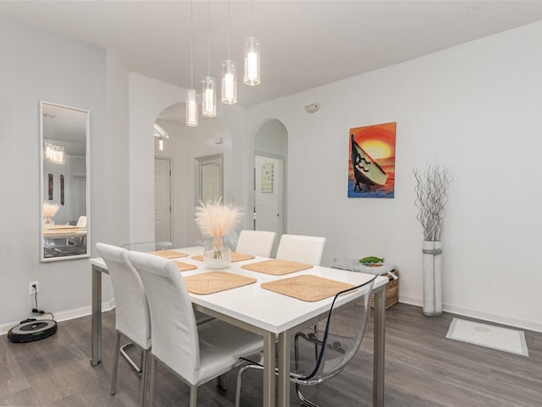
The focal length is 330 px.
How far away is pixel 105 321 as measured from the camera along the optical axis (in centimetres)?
312

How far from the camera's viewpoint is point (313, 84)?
4.20m

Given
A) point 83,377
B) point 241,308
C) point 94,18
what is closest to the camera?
point 241,308

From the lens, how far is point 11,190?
2826 mm

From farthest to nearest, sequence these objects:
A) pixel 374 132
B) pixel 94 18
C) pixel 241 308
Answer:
pixel 374 132, pixel 94 18, pixel 241 308

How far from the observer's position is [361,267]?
343cm

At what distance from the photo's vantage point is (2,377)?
214 centimetres

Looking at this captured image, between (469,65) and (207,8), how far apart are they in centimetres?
246

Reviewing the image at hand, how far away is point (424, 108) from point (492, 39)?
0.80 metres

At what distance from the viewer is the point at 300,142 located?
178 inches

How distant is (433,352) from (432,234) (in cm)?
119

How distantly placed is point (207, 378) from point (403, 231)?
2.77 meters

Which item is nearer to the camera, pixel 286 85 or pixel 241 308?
pixel 241 308

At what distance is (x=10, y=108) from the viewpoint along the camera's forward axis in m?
2.82

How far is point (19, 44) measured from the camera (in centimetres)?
286

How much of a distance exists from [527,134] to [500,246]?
101 centimetres

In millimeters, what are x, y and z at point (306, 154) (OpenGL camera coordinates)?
(493, 672, -4450)

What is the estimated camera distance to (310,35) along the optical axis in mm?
2983

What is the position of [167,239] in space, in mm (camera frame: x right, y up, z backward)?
(-1971, -683, -6309)

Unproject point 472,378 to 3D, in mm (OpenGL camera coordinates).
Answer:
(1288, -1117, -2037)

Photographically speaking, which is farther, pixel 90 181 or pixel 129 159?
pixel 129 159

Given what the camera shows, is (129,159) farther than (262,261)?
Yes

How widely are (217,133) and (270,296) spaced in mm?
4833
